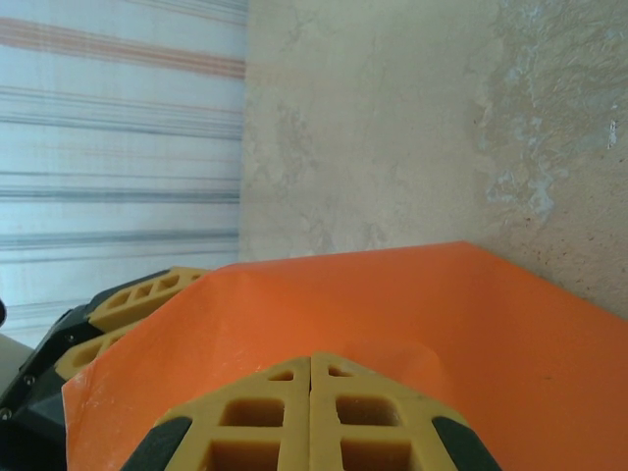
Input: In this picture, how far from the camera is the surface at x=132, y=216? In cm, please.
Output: Close to 65.4 cm.
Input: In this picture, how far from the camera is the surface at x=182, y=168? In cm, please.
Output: Close to 66.8 cm.
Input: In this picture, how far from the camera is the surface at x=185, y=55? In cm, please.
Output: Close to 62.7 cm.
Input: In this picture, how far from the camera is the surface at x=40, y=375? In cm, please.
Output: Close to 14.9 cm.
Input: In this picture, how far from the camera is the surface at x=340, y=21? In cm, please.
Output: Close to 37.2 cm.
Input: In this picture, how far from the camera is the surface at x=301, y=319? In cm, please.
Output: Close to 11.0 cm.
